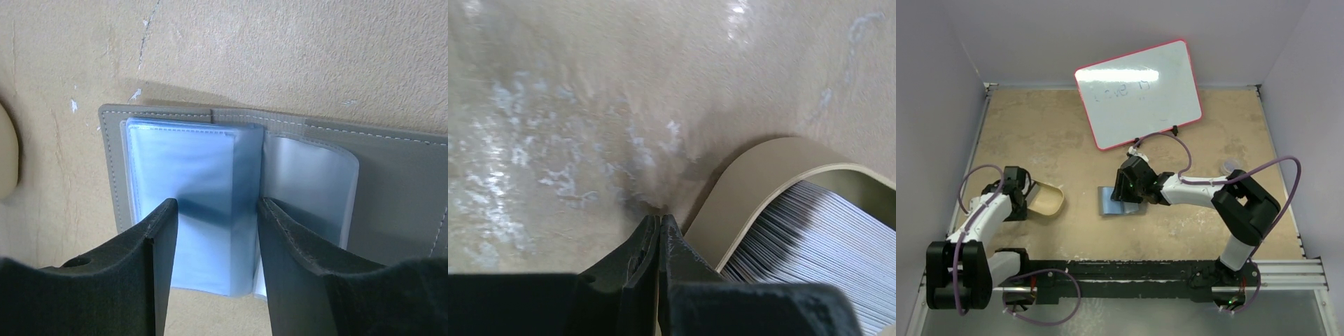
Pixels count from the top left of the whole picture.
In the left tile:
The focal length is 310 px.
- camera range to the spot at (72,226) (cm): 24
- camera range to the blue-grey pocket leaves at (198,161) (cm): 13
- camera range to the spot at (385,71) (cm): 11
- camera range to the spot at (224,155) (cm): 13
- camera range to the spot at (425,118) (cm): 11
